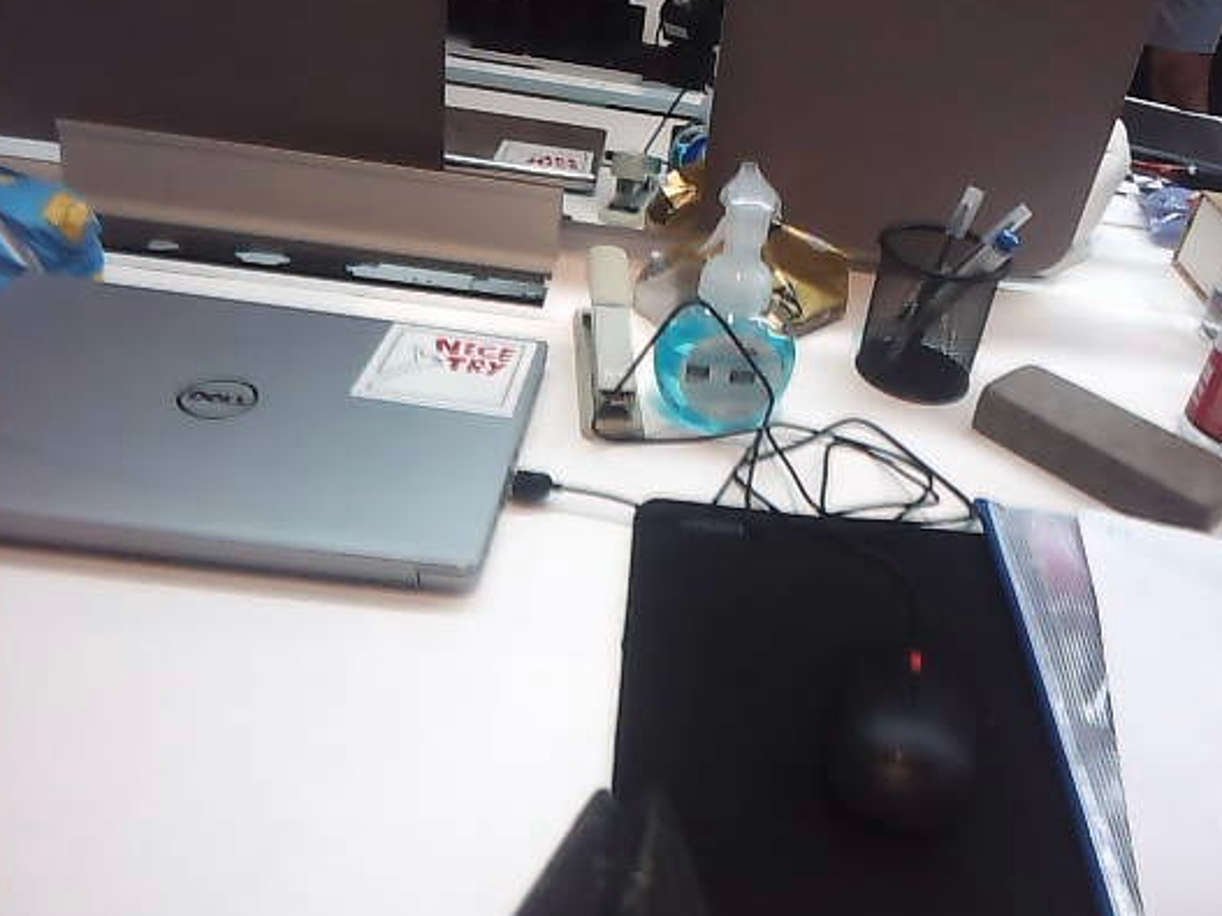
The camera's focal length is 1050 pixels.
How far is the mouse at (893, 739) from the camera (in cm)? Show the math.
Real size ≈ 6.3 cm
Opposite edges: (828, 739), (977, 739)
Apparent size = 977 - 828 = 149 px
Distance from the camera = focal length * real size / apparent size = 1050 * 6.3 / 149 = 44.4 cm
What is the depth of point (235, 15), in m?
0.77
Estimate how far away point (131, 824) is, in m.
0.38
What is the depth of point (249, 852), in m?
0.38
